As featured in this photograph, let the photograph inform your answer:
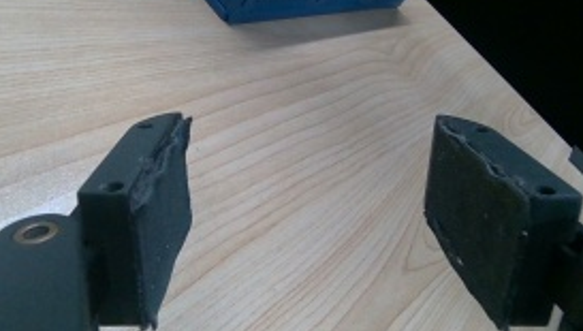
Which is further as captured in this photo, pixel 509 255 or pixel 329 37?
pixel 329 37

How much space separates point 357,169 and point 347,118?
0.140 ft

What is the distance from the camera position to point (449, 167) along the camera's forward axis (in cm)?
10.0

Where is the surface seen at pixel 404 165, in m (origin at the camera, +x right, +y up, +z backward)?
(0.072, 0.000, -0.297)

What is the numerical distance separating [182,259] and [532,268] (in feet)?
0.416

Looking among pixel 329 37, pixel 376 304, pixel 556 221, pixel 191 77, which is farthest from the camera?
pixel 329 37

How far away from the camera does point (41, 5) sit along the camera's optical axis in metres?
0.212

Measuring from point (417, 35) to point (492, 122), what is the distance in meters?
0.110

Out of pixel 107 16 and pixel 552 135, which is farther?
pixel 552 135

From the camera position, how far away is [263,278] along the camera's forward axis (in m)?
0.189

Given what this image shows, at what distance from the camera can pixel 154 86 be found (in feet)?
0.722

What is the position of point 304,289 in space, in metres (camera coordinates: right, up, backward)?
(0.005, -0.052, -0.196)

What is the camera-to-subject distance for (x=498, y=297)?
8.5 centimetres

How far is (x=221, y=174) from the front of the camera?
0.210 meters

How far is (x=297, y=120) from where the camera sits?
0.867ft

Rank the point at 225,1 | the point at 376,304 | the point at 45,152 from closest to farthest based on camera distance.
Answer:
the point at 45,152 → the point at 376,304 → the point at 225,1

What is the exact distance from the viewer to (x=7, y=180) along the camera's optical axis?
0.512 feet

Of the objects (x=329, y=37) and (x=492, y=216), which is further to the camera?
(x=329, y=37)

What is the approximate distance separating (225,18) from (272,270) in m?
0.166

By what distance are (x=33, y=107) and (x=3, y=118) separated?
0.012 meters

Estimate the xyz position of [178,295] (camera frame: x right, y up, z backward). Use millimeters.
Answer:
(-40, -46, -165)

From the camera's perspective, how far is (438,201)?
0.108 metres

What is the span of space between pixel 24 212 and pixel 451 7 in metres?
0.615
